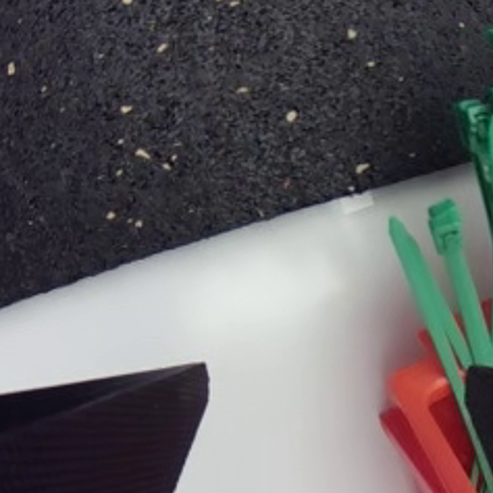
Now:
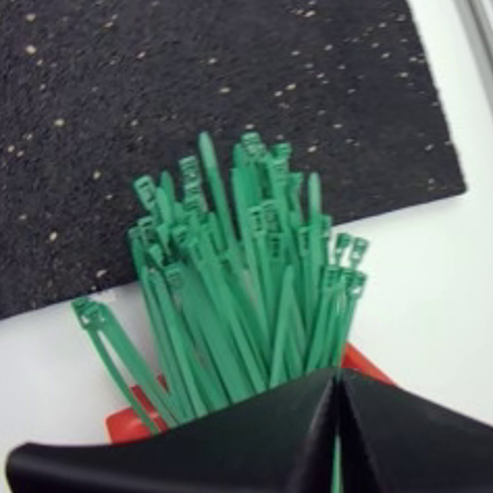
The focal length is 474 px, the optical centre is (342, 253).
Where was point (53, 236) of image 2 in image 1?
[290, 116]
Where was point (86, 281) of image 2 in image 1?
[340, 179]
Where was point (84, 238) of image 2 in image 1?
[337, 119]
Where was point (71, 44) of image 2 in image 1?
out of view
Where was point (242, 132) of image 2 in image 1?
out of view
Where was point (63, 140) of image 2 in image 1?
out of view
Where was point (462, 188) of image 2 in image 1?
out of view
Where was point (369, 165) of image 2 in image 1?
out of view
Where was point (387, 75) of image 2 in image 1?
out of view
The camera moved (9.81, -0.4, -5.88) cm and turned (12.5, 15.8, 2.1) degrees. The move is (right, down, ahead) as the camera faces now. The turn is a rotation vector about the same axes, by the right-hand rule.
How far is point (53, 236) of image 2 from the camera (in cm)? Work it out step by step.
Same point in image 1: (290, 116)
Lens distortion: too large to triangulate
Estimated depth ≈ 24.7 cm
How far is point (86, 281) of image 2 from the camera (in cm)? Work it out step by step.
Same point in image 1: (340, 179)
Lens distortion: too large to triangulate
Estimated depth ≈ 25.6 cm
